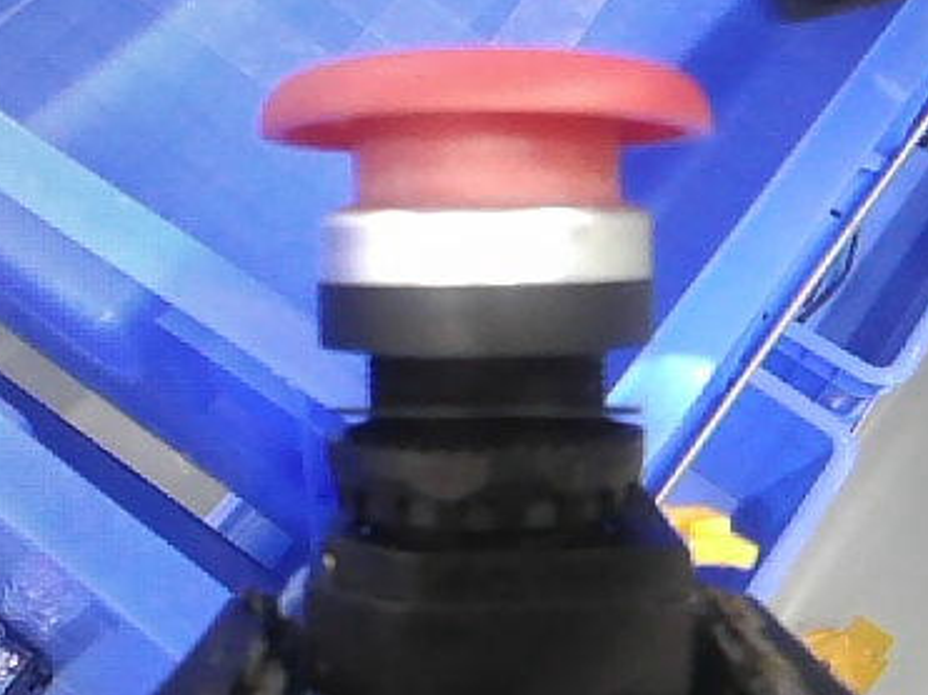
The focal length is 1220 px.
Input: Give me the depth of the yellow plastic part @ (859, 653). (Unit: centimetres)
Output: ~125.0 centimeters
